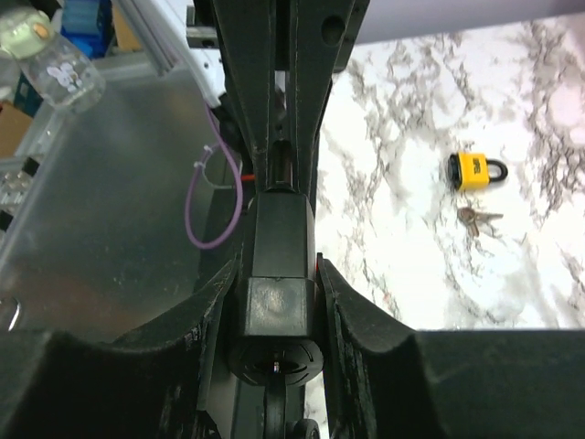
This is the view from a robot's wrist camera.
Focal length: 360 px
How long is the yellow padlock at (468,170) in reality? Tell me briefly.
7.2 cm.
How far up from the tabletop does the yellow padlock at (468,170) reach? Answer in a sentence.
It stands 3.1 cm high.
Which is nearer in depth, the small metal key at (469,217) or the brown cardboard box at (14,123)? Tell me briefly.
Going with the small metal key.
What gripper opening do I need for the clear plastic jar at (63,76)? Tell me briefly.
Probably around 11.5 cm.
